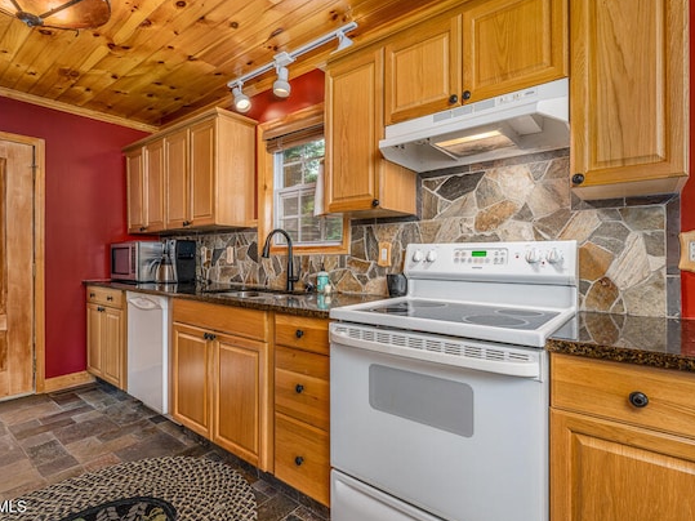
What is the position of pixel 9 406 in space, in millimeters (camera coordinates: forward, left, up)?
(3163, 2591, -1126)

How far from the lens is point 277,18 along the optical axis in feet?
7.36

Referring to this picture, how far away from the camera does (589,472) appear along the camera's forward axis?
101 cm

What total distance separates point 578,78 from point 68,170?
394 cm

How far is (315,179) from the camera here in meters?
2.80

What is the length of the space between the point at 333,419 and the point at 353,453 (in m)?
0.15

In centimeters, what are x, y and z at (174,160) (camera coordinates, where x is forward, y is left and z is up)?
(326, 141, 82)

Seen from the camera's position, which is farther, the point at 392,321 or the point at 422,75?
the point at 422,75

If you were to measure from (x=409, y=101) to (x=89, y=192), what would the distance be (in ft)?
10.7

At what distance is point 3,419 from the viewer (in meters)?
2.93

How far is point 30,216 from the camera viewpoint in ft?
11.0

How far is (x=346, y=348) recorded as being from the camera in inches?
60.5

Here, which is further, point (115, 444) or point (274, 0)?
point (115, 444)

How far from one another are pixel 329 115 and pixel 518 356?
5.12ft

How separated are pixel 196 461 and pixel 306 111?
2243mm

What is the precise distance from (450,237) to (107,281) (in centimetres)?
319

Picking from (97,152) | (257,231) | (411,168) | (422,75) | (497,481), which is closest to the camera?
(497,481)

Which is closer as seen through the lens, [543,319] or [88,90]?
[543,319]

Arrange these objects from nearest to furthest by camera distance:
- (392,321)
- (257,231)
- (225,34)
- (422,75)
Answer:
(392,321) → (422,75) → (225,34) → (257,231)

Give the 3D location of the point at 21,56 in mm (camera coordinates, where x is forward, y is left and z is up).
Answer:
(2726, 2183, 1375)

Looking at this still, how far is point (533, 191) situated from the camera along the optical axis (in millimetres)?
1702

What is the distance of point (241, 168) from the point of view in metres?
3.03

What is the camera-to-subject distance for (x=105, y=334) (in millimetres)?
3343
